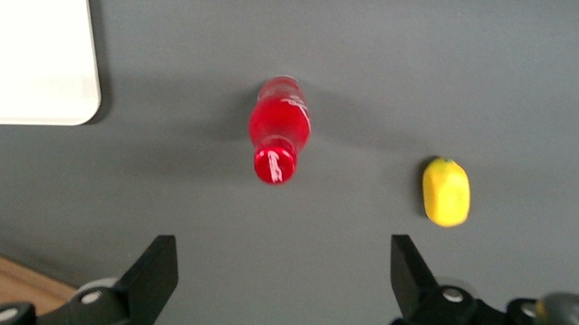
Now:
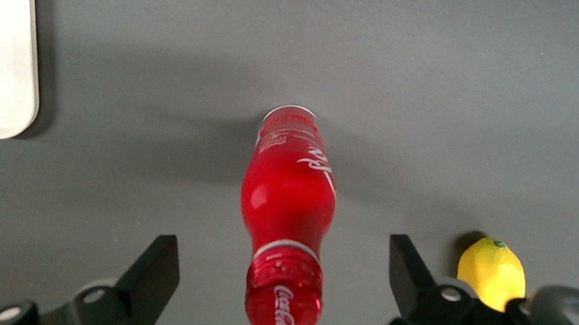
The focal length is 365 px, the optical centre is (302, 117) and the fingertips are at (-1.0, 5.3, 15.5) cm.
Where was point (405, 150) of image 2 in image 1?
[369, 98]
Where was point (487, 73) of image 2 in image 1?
[420, 33]
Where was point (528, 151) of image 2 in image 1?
[462, 88]
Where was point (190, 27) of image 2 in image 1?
[201, 28]
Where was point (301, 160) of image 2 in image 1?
[284, 100]
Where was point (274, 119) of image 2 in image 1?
[268, 84]
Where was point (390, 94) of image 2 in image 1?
[352, 58]
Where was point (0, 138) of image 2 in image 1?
[74, 125]
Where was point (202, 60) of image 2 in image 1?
[212, 51]
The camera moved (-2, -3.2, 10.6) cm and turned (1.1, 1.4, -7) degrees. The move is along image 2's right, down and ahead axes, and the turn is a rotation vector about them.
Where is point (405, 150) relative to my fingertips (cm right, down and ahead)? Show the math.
Match in image 1: (369, 98)
Lens distortion: small
With the camera's turn undone = (369, 98) rotated by (-1.1, -1.4, 7) degrees = (361, 113)
Parallax in x = 361 - 405 = -44 px
Pixels from centre = 361 - 302 = 59 px
Depth = (focal length * move right - pixels from centre * move ahead) / parallax = (365 * (-2) - 59 * 10.6) / (-44) = (-730 - 625.4) / (-44) = -1355.4 / (-44) = 30.8 cm
Right of the camera = (x - centre x) * depth / focal length = (405 - 302) * 30.8 / 365 = 8.7 cm
Down from the camera = (y - centre y) * depth / focal length = (150 - 117) * 30.8 / 365 = 2.8 cm
From the fingertips = (right, down, depth) - fingertips = (8.7, 2.8, 30.8) - (-1.0, 5.3, 15.5) = (9.7, -2.5, 15.3) cm
Is that point where the fingertips would close? no
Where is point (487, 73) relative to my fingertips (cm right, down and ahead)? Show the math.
Match in image 1: (420, 33)
Lens distortion: small
With the camera's turn undone = (420, 33) rotated by (-1.1, -1.4, 7) degrees = (419, 55)
Parallax in x = 419 - 487 = -68 px
Pixels from centre = 419 - 302 = 117 px
Depth = (focal length * move right - pixels from centre * move ahead) / parallax = (365 * (-2) - 117 * 10.6) / (-68) = (-730 - 1240.2) / (-68) = -1970.2 / (-68) = 29.0 cm
Right of the camera = (x - centre x) * depth / focal length = (487 - 302) * 29.0 / 365 = 14.7 cm
Down from the camera = (y - centre y) * depth / focal length = (73 - 117) * 29.0 / 365 = -3.5 cm
From the fingertips = (right, down, depth) - fingertips = (14.7, -3.5, 29.0) - (-1.0, 5.3, 15.5) = (15.7, -8.8, 13.5) cm
Is that point where the fingertips would close? no
